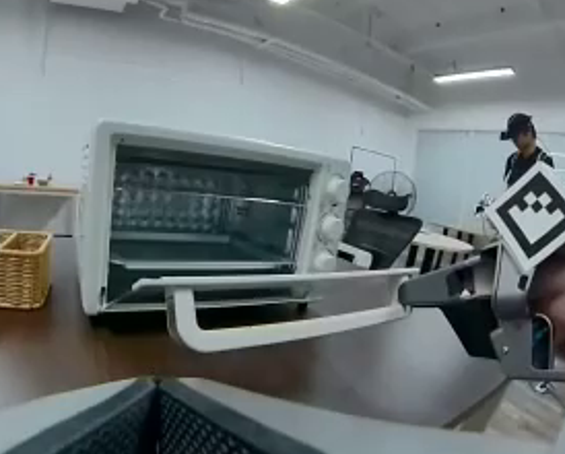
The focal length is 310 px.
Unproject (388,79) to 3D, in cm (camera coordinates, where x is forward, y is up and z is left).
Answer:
(533.6, 243.7, -192.0)

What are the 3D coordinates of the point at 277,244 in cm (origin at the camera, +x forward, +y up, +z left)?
(58.0, -3.1, 0.8)

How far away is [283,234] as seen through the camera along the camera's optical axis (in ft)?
1.880

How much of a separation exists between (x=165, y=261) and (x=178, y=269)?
2.1 cm

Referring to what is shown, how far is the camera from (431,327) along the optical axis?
625 mm

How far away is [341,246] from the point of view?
190.6 centimetres

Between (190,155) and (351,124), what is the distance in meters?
5.370

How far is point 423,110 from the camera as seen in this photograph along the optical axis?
6095 mm

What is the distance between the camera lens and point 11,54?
2269 mm

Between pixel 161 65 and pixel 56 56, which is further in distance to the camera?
pixel 161 65

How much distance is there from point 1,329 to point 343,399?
42.0 centimetres

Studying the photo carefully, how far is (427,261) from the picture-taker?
2.552 m

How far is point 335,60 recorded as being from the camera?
14.484 ft

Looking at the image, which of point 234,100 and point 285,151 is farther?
point 234,100

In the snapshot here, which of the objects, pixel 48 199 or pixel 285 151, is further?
pixel 48 199

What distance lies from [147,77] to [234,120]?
128.6cm

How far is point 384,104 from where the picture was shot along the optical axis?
227.19 inches
